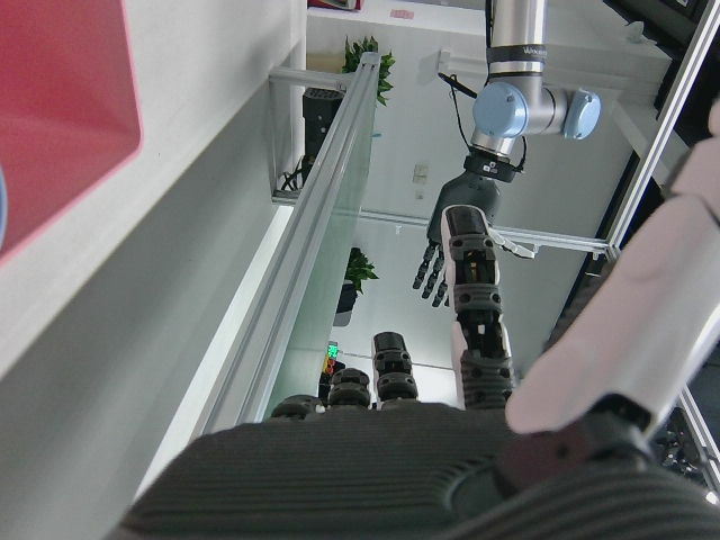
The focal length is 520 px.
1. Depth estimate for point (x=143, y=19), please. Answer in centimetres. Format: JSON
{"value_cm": 49.2}
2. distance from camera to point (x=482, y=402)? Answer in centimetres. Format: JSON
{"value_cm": 16.7}
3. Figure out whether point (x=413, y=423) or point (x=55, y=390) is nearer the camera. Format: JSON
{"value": "point (x=413, y=423)"}
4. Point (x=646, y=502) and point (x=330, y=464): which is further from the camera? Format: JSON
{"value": "point (x=330, y=464)"}
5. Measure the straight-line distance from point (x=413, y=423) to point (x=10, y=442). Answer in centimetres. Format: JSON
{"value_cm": 44.3}
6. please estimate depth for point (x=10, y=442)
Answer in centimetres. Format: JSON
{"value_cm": 41.3}
